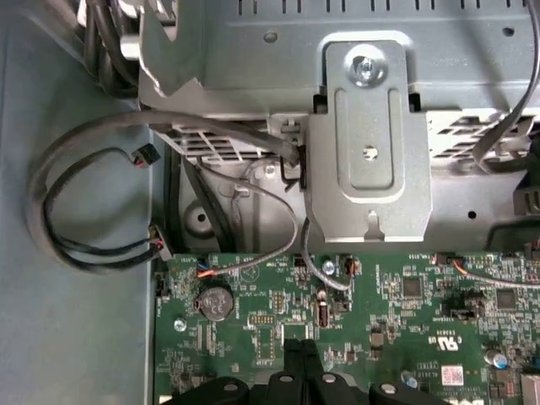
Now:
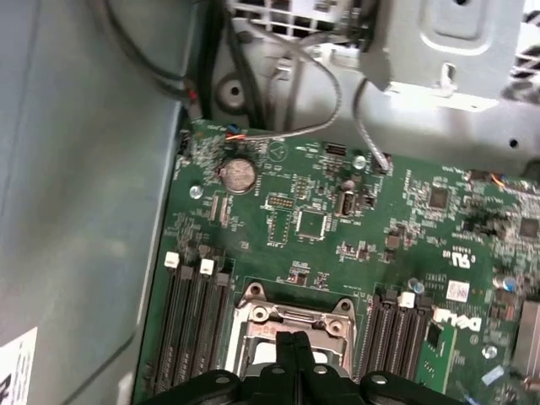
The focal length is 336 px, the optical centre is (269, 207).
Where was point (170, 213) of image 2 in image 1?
[159, 350]
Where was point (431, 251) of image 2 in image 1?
[417, 340]
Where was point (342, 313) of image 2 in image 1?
out of view
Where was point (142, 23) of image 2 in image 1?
[96, 216]
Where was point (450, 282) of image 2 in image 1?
[443, 367]
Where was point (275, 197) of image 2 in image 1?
[255, 316]
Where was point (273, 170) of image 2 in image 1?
[249, 291]
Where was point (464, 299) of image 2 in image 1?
[461, 383]
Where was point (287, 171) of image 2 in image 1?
[262, 289]
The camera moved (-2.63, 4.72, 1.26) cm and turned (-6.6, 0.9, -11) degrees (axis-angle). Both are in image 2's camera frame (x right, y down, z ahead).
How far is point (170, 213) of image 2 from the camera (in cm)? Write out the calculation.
In image 1: (159, 350)
Lens distortion: small
Corrected for the turn = (159, 350) rotated by (6.6, -0.9, 11) degrees = (136, 284)
Shift in y = 284 − 213 = 71 px
Pixels from centre = 284 − 207 = 77 px
Depth = (focal length × move down − pixels from centre × move ahead) / shift = (336 × 4.72 − 77 × 1.26) / 71 = (1585.92 − 97.02) / 71 = 1488.9 / 71 = 21.0 cm
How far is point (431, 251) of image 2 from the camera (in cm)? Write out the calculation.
In image 1: (417, 340)
Lens distortion: small
Corrected for the turn = (417, 340) rotated by (6.6, -0.9, 11) degrees = (382, 320)
Shift in y = 320 − 251 = 69 px
Pixels from centre = 320 − 207 = 113 px
Depth = (focal length × move down − pixels from centre × move ahead) / shift = (336 × 4.72 − 113 × 1.26) / 69 = (1585.92 − 142.38) / 69 = 1443.54 / 69 = 20.9 cm
